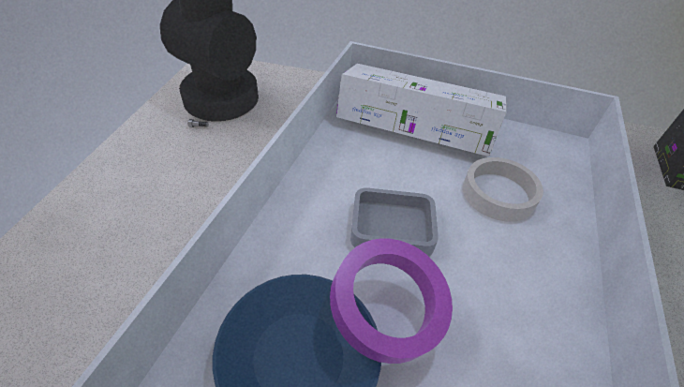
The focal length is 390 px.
[request] The tray near (394, 218) and the plate near (290, 353): distance in inches? Number only.
[reply] 7.9
[request] Along the viewing direction, how far away is the plate near (290, 353) in inches? Number only.
[reply] 14.1
[request] the camera and the box near (422, 108) less than 10 inches apart? Reply YES or NO.
[reply] NO.
[request] The tray near (394, 218) is less than 10 inches from camera, true? Reply YES or NO.
[reply] NO.
